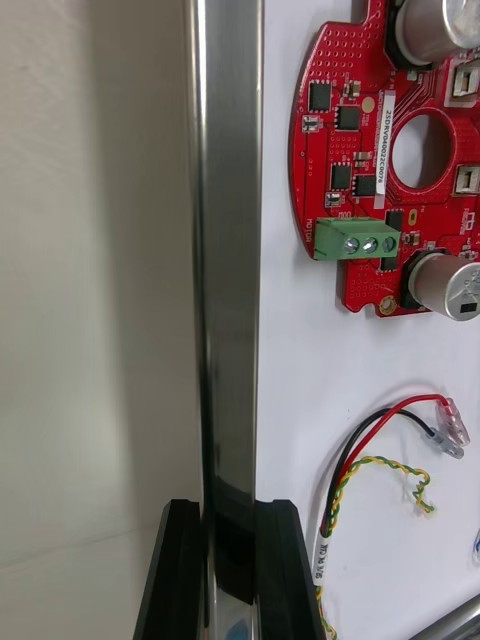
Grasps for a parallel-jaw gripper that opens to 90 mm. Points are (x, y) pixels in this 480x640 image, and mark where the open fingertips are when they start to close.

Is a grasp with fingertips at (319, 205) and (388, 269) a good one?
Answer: No

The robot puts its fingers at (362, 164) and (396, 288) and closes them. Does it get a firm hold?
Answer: No

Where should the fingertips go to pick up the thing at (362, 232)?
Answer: [[350, 289], [364, 186]]

